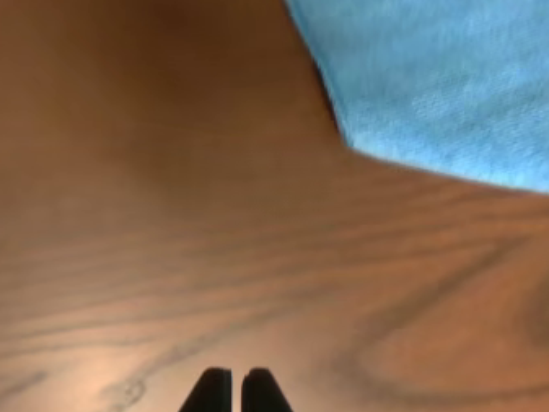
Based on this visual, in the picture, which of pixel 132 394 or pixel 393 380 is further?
pixel 393 380

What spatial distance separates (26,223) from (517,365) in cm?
23.2

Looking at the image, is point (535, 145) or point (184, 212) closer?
point (184, 212)

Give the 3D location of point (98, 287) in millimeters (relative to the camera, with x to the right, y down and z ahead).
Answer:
(-75, 35, 220)

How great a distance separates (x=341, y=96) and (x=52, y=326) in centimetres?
15.8

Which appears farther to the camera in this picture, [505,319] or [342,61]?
[505,319]

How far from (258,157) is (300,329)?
7.9cm

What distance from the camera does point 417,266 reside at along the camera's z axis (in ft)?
0.806

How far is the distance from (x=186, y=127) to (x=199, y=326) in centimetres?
8.6

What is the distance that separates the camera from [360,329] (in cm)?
24.3

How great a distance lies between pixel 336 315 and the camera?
24.0cm

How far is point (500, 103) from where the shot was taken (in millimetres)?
248

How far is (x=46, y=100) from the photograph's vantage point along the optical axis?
0.212m

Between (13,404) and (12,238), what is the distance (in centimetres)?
7.1

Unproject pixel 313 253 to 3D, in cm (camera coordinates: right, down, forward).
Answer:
(1.7, 2.1, 23.6)

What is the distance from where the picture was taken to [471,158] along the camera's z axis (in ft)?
0.809

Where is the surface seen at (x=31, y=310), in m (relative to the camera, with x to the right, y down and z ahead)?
(-0.103, 0.044, 0.215)

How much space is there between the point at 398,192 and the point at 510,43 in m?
0.085

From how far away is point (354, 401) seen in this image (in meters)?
0.244

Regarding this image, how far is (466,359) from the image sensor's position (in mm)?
253

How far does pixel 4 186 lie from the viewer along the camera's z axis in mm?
211
